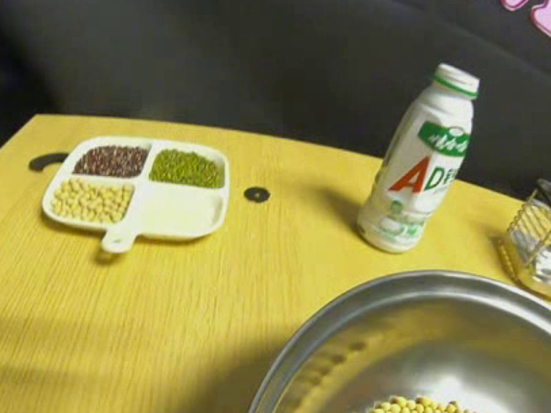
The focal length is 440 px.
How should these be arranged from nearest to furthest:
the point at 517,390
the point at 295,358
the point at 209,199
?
the point at 295,358 < the point at 517,390 < the point at 209,199

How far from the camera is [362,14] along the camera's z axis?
54.8cm

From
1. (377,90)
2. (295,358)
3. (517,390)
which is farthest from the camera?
(377,90)

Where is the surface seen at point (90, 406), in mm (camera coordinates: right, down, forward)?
(-104, 127, 204)

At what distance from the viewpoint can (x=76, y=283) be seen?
28.6cm

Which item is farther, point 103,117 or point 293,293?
point 103,117

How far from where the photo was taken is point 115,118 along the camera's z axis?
56.9 cm

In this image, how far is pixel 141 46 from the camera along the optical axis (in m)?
0.519

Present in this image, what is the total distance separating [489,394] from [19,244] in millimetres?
381

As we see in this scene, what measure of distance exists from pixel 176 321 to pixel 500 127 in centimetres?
68.8

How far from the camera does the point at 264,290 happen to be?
0.326 meters

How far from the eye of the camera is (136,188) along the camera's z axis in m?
0.377

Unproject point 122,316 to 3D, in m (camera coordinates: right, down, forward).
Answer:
(-0.103, 0.082, 0.270)

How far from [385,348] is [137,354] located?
153 mm

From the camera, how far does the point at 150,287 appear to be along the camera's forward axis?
300mm

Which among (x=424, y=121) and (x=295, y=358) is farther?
(x=424, y=121)

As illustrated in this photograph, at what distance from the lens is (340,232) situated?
0.426 meters

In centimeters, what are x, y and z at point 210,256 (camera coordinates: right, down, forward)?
(-5.2, 4.6, 34.6)

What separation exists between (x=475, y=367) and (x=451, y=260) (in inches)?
7.92

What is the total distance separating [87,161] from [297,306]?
0.853ft

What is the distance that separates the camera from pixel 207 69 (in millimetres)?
564

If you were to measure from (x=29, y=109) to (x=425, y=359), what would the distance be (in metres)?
0.576

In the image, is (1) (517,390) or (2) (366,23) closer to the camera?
(1) (517,390)
